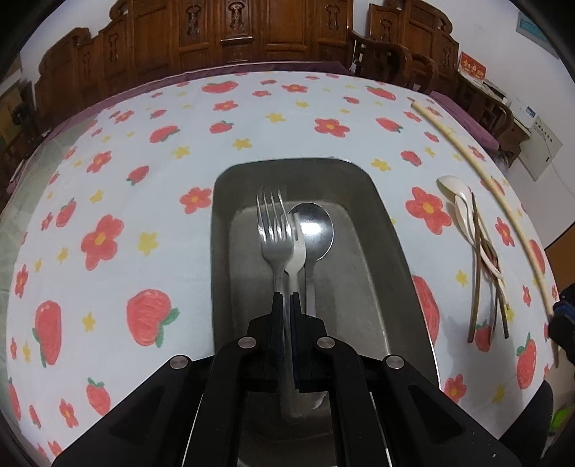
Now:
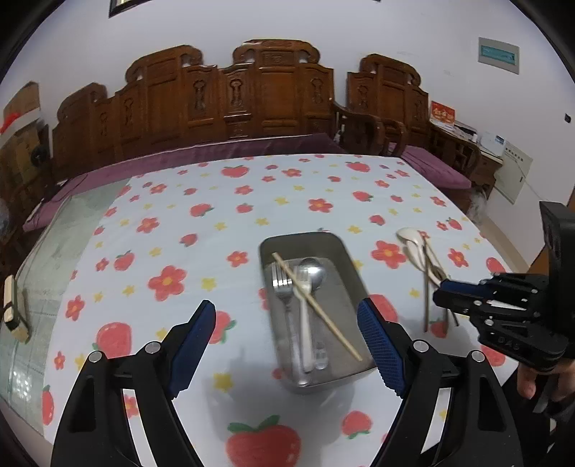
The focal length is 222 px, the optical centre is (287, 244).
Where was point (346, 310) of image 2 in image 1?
[365, 303]
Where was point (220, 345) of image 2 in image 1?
[153, 349]
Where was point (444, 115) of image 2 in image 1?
[473, 70]
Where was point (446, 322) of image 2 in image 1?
[491, 327]
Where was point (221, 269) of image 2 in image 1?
[168, 218]
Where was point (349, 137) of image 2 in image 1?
[368, 68]
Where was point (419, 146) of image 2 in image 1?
[445, 94]
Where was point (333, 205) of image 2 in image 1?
[350, 129]
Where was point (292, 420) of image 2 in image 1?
out of view
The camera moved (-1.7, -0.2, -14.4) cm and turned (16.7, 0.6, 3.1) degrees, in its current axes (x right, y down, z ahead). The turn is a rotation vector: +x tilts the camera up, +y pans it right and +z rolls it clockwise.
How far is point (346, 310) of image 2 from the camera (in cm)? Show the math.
In image 1: (365, 303)
Lens distortion: too large to triangulate
Estimated depth ~ 29.3 cm
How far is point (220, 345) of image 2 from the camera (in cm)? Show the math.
In image 1: (153, 349)
Lens distortion: too large to triangulate
Estimated depth ~ 25.1 cm
